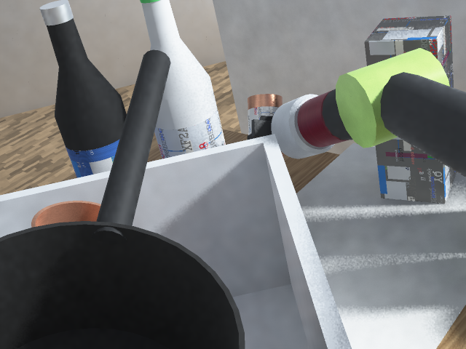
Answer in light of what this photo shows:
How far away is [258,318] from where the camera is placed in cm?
64.8

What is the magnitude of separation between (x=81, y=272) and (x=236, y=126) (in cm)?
215.3

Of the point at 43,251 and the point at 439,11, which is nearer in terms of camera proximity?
the point at 43,251

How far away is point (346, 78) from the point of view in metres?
0.576

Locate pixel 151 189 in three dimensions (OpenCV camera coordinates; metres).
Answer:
(-0.076, 0.014, 0.614)

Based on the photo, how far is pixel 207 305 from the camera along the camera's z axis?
14.86 inches

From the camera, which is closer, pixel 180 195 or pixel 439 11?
pixel 180 195

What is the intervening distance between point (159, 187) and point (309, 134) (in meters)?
0.165

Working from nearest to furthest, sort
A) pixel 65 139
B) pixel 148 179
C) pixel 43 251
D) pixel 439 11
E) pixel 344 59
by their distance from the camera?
pixel 43 251, pixel 148 179, pixel 65 139, pixel 439 11, pixel 344 59

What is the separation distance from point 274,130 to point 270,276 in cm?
15.7

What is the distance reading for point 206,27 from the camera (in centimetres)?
312.5

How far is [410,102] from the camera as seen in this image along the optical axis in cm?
50.4

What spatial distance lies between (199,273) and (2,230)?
317 millimetres

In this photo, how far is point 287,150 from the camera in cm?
70.8

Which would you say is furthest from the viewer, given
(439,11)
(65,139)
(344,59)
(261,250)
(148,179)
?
(344,59)

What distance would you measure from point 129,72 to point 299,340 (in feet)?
8.825

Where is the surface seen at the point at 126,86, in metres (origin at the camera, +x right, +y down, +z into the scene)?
(-0.515, -0.424, 3.181)

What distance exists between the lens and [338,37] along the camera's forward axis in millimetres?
1028

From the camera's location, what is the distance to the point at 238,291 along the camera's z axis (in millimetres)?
681

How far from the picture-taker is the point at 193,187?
2.026ft

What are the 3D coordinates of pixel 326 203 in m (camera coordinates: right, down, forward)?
(0.114, 0.035, 0.806)

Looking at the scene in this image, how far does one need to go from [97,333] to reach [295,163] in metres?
0.518
